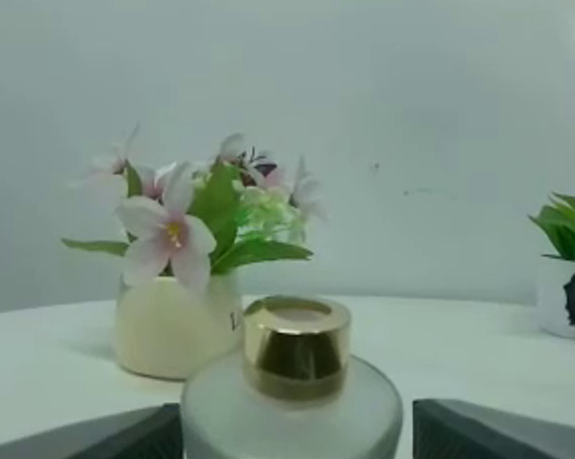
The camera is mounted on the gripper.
What's the depth to the spot at (513, 213)?
around 47.2 cm
Which is closer to where the photo was taken from, the spot at (571, 333) or the spot at (549, 149)?
the spot at (571, 333)
From the camera's point of view, is the spot at (63, 107) more than 100 cm away? Return a boolean.
false
The spot at (217, 33) is how far from the spot at (361, 329)?
around 54.7 cm
Give me the depth of the spot at (361, 329).
around 32.9 cm
How much distance separates the camera from the spot at (347, 229)?
around 49.3 cm
